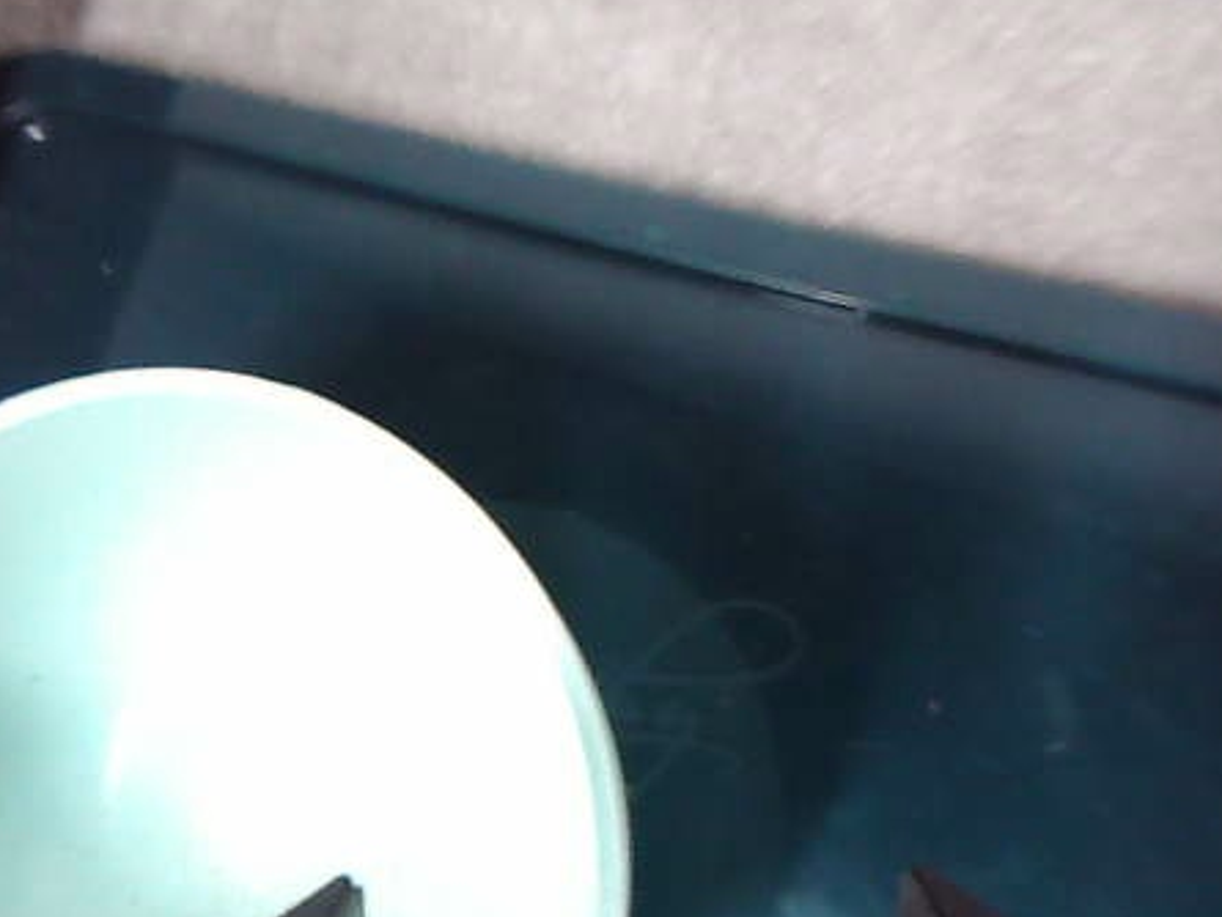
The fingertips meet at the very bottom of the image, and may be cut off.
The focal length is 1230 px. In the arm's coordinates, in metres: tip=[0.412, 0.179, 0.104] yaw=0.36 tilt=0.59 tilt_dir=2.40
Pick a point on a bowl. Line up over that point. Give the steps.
Bowl: at (160, 654)
Where the gripper would land: (753, 878)
Gap right in the image ≈ -0.092 m
Gap up in the image ≈ 0.033 m
Image right, in the arm's axes = (cos(yaw), sin(yaw)) = (cos(0.36), sin(0.36)) = (0.936, 0.352)
Image up, in the arm's axes = (-sin(yaw), cos(yaw)) = (-0.352, 0.936)
Move = gap right · image right + gap up · image up = -0.092 · (0.936, 0.352) + 0.033 · (-0.352, 0.936) = (-0.098, -0.001) m
New position = tip + move = (0.412, 0.179) + (-0.098, -0.001) = (0.314, 0.178) m
Distance to move = √((-0.098)² + (-0.001)²) = 0.098 m
Already lined up (within 0.02 m)? 0.098 ≥ 0.02, so no
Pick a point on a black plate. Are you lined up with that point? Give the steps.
Black plate: at (1058, 594)
Where the gripper would land: (753, 878)
Gap right in the image ≈ 0.044 m
Gap up in the image ≈ 0.041 m
Image right, in the arm's axes = (cos(yaw), sin(yaw)) = (cos(0.36), sin(0.36)) = (0.936, 0.352)
Image up, in the arm's axes = (-sin(yaw), cos(yaw)) = (-0.352, 0.936)
Move = gap right · image right + gap up · image up = 0.044 · (0.936, 0.352) + 0.041 · (-0.352, 0.936) = (0.027, 0.054) m
New position = tip + move = (0.412, 0.179) + (0.027, 0.054) = (0.439, 0.233) m
Distance to move = √(0.027² + 0.054²) = 0.060 m
Lined up (within 0.02 m)? 0.060 ≥ 0.02, so no
